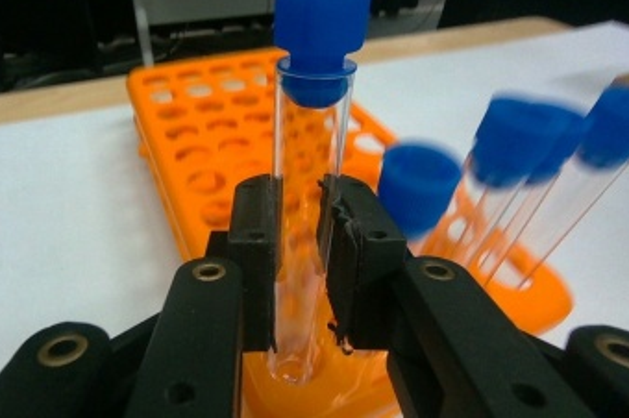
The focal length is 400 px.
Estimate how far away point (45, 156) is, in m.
0.276
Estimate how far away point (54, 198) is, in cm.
24.4
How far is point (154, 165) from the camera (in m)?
0.203
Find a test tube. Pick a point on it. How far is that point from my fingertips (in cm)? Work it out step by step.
Where the fingertips would meet: pixel (295, 223), depth ≈ 11.4 cm
Test tube: pixel (420, 171), depth ≈ 7.4 cm
Forward = object depth - fingertip depth = 7.4 - 11.4 = -4.0 cm
Right of the fingertips ≈ 2.0 cm
Down from the fingertips ≈ -1.2 cm
Total distance = √(forward² + right² + down²) = √((-4.0)² + 2.0² + (-1.2)²) = 4.6 cm
